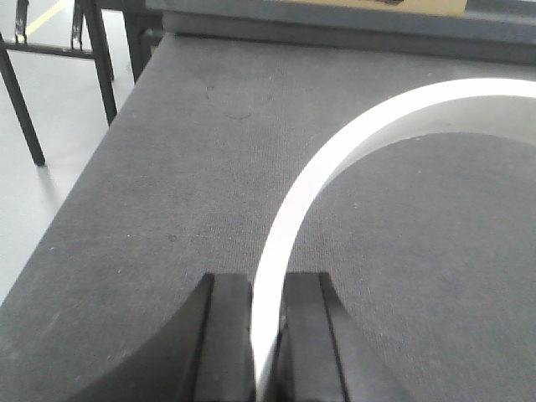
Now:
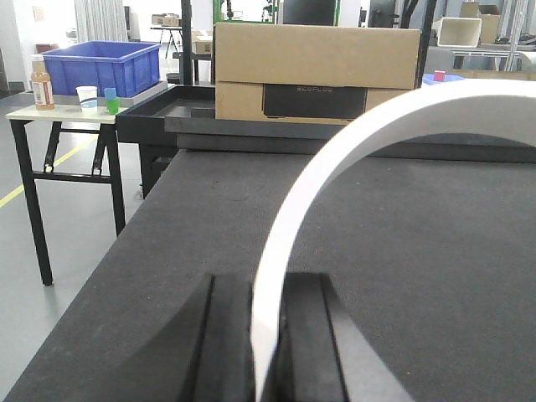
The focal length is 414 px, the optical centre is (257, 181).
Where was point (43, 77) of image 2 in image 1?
out of view
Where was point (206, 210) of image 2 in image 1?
[197, 132]
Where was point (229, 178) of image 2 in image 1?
[227, 83]
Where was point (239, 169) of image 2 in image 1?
[242, 68]
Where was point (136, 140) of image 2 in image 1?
[119, 8]
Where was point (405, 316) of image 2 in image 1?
[444, 314]
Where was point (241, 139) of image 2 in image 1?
[245, 24]
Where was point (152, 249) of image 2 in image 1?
[126, 191]
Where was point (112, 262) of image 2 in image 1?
[75, 210]
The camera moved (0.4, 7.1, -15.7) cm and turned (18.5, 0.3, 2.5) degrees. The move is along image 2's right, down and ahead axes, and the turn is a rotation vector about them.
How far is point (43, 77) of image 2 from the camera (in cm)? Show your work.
Match in image 1: out of view, so can't triangulate
Depth by eye ≈ 153.2 cm
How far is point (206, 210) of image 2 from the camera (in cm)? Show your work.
Match in image 1: (197, 132)
Lens distortion: small
With the camera's turn undone = (197, 132) rotated by (-18.5, -0.3, -2.5) degrees = (195, 270)
Disparity in y = 270 − 210 = 60 px
Pixels from centre = 270 − 181 = 89 px
Depth = (focal length × move down − pixels from centre × move ahead) / disparity = (414 × 7.1 − 89 × (-15.7)) / 60 = (2939.4 − (-1397.3)) / 60 = 4336.7 / 60 = 72.3 cm
